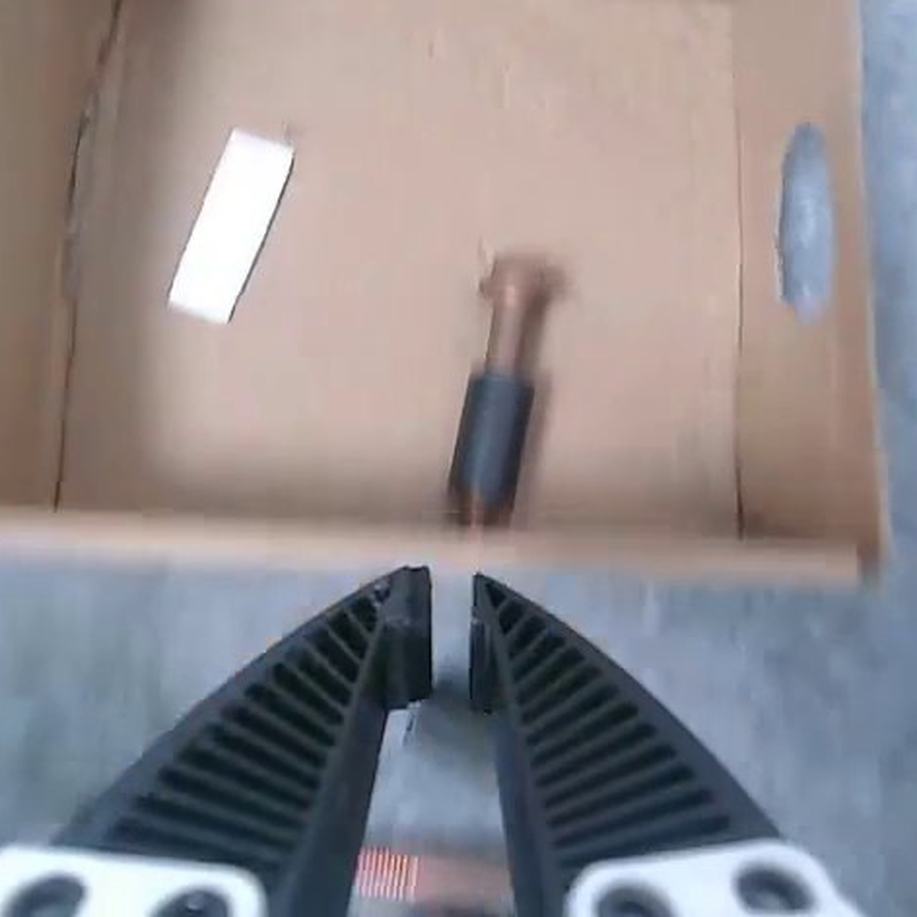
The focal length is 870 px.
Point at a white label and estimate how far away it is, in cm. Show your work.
Position in the image: (232, 222)
Endpoints: (198, 316), (265, 138)
Apparent size = √((265 − 198)² + (316 − 138)²) = 190 px
Physical size ≈ 5.4 cm
Distance = focal length × physical size / apparent size = 870 × 5.4 / 190 = 24.7 cm
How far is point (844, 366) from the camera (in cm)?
19.5
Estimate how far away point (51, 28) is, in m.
0.214
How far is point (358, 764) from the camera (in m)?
0.101
